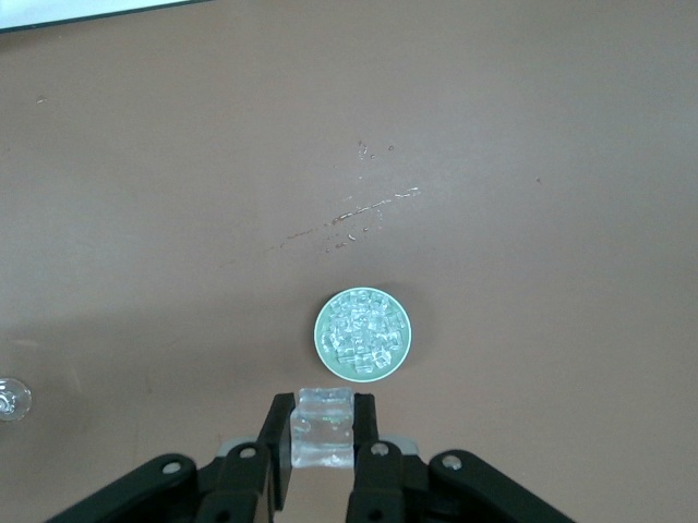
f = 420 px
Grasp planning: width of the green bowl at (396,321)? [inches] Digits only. 5.3
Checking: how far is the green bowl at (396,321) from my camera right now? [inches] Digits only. 23.7
